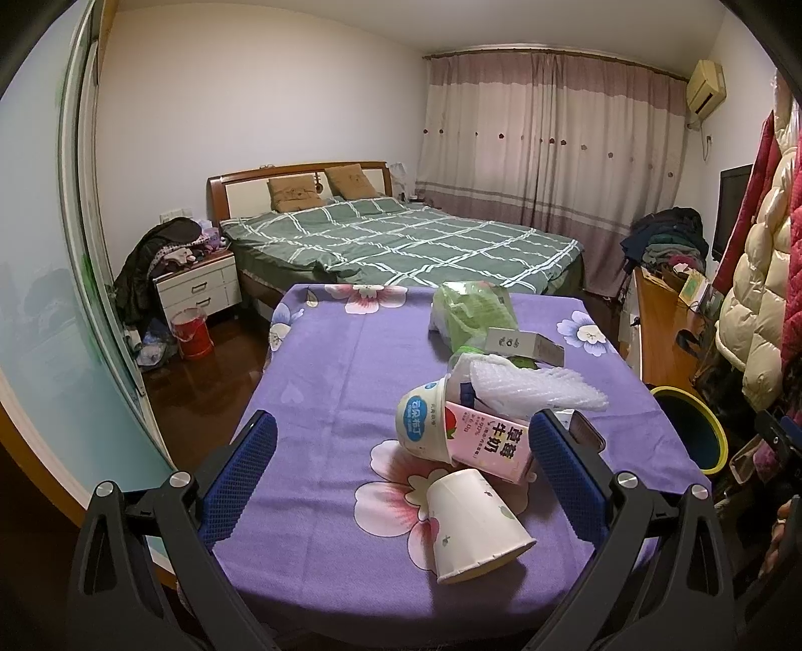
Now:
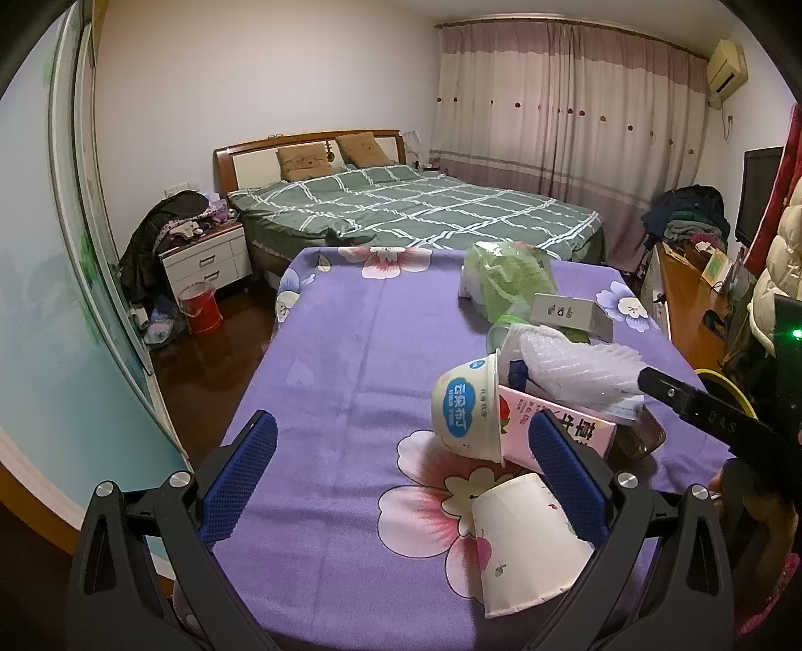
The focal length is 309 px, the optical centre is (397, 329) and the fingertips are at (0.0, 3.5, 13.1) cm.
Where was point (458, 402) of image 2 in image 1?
[414, 414]
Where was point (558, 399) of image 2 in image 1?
[500, 413]
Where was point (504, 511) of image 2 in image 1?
[450, 496]
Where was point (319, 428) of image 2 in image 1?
[309, 438]
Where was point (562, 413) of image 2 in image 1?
[496, 423]
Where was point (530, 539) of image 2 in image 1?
[469, 517]
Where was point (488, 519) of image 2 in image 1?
[437, 503]
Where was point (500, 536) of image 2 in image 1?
[446, 515]
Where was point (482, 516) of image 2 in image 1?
[433, 501]
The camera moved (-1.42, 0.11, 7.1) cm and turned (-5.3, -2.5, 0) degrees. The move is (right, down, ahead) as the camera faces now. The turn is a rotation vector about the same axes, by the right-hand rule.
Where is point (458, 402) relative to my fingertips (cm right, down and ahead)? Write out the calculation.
Same point in image 1: (414, 414)
Lens distortion: small
Corrected for the turn = (414, 414) rotated by (5.3, 2.5, 0) degrees = (427, 384)
Disparity in x = 427 - 458 = -31 px
Pixels from centre = 427 - 397 = 30 px
Depth = (focal length × move right - pixels from centre × move ahead) / disparity = (309 × (-1.42) - 30 × 7.1) / (-31) = (-438.78 - 213) / (-31) = -651.78 / (-31) = 21.0 cm
Right of the camera = (x - centre x) × depth / focal length = (458 - 397) × 21.0 / 309 = 4.1 cm
Down from the camera = (y - centre y) × depth / focal length = (402 - 329) × 21.0 / 309 = 5.0 cm
From the fingertips = (right, down, depth) - fingertips = (4.1, 5.0, 21.0) - (0.0, 3.5, 13.1) = (4.1, 1.5, 7.9) cm
Would closing now pinch that exact spot? no
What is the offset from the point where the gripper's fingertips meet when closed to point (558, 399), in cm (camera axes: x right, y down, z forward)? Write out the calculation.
Same point in image 1: (500, 413)
Lens distortion: too large to triangulate
Depth ≈ 21.7 cm
Right of the camera ≈ 12.7 cm
Down from the camera ≈ 5.6 cm
From the fingertips = (right, down, depth) - fingertips = (12.7, 5.6, 21.7) - (0.0, 3.5, 13.1) = (12.7, 2.1, 8.6) cm
Would closing now pinch that exact spot? no
